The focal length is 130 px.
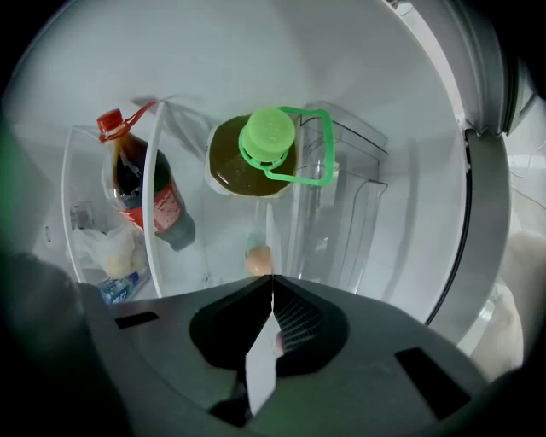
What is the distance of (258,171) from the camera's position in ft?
0.35

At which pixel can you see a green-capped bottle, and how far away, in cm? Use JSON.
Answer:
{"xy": [257, 158], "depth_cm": 8.5}

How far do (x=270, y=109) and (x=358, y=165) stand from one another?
0.16 meters

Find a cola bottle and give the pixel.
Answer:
[137, 192]

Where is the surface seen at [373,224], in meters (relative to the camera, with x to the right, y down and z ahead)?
(0.159, 0.015, 0.175)

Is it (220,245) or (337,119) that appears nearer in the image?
(337,119)

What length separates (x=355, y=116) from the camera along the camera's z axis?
0.12m

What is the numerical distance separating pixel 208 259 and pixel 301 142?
0.44m

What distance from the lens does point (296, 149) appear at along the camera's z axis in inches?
5.29

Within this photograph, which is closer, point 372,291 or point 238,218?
point 372,291

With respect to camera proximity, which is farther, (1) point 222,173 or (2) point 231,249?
(2) point 231,249

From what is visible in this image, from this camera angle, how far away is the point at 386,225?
0.16 metres

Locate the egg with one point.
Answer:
(258,260)

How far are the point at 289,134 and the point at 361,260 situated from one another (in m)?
0.21

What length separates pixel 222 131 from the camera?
0.11 meters

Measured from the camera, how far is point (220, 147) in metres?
0.11

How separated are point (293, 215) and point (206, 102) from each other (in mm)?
171

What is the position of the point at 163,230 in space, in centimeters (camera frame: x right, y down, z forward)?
(-19.2, 2.6, 18.4)

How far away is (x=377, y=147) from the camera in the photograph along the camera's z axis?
144 mm

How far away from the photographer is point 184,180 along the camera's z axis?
35.2 cm
